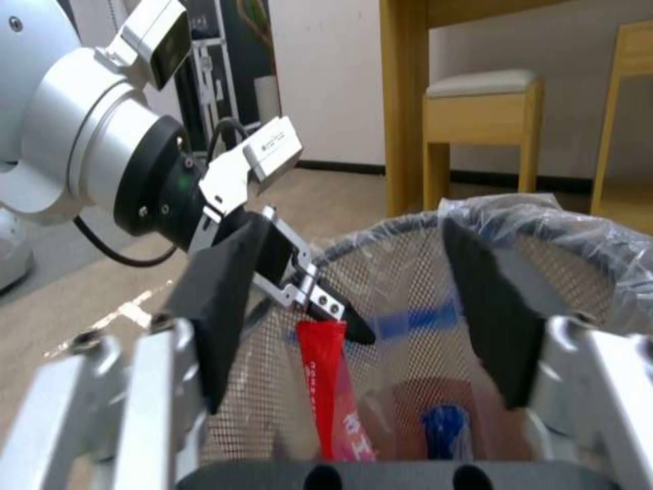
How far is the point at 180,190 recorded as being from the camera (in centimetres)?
21.4

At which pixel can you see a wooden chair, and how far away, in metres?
(476,129), 1.111 metres

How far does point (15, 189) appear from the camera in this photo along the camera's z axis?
0.197 meters

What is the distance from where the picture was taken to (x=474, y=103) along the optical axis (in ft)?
3.604

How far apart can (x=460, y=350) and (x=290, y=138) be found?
0.603 feet

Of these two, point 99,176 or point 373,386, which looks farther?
point 373,386

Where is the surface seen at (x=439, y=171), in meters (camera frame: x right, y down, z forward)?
(0.461, -0.228, 1.356)

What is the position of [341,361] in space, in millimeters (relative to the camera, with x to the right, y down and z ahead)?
(10, 59, 227)

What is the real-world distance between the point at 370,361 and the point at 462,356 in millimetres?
74

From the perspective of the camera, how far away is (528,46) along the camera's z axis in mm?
1382

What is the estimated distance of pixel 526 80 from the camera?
101.8 centimetres

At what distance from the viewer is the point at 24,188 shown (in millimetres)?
198

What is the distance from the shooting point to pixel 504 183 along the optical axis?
1.507 meters

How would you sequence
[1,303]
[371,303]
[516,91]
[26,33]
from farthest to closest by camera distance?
[1,303]
[516,91]
[371,303]
[26,33]

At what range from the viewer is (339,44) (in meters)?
1.995

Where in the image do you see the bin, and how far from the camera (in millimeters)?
[408,286], 261 millimeters

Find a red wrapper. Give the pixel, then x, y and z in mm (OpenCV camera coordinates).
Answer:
(326, 382), at (0, 69, 224)

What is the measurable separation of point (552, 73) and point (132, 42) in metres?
1.617

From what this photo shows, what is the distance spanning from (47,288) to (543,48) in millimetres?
2151

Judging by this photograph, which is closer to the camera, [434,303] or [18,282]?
[434,303]
